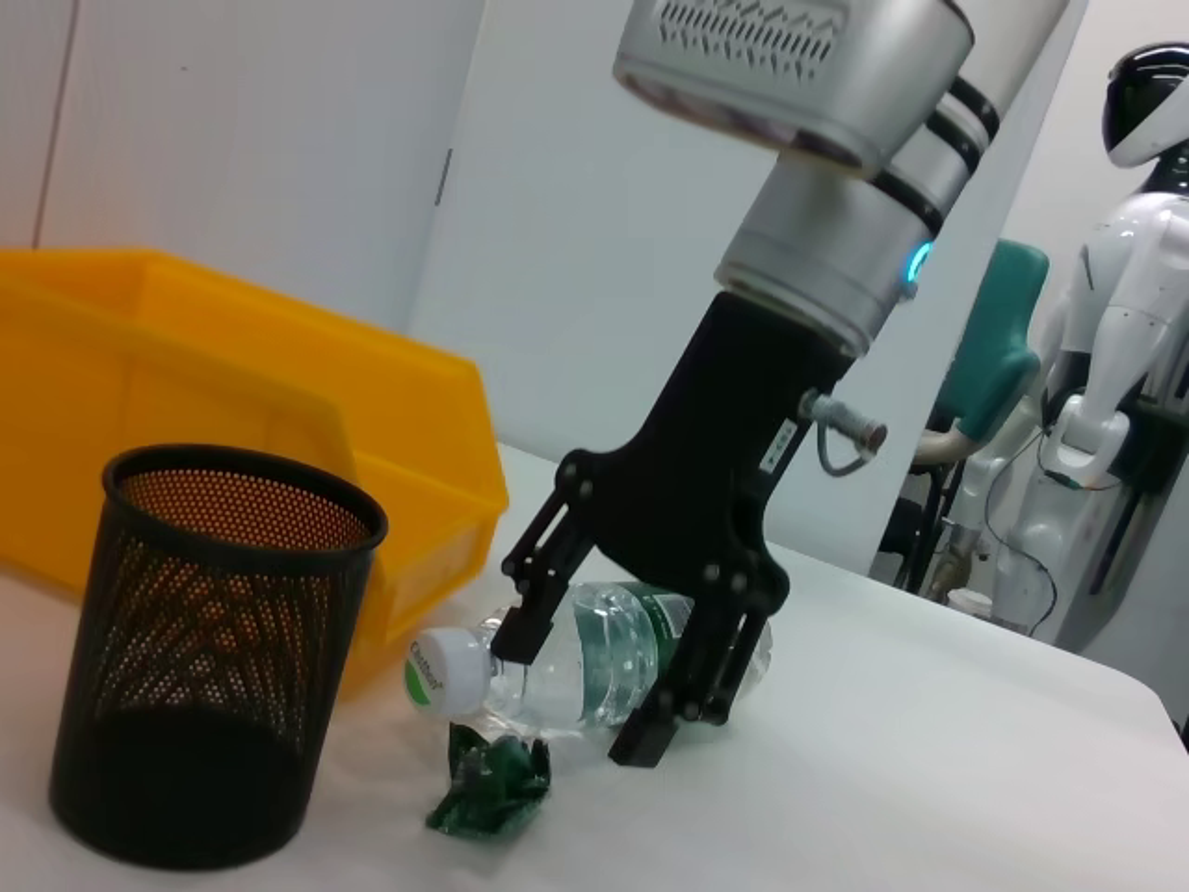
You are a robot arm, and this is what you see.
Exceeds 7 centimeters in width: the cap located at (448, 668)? no
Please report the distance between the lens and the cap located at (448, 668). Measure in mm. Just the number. 416
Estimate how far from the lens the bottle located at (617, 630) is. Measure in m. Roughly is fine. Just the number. 0.46
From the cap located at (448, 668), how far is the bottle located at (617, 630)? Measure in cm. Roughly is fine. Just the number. 8
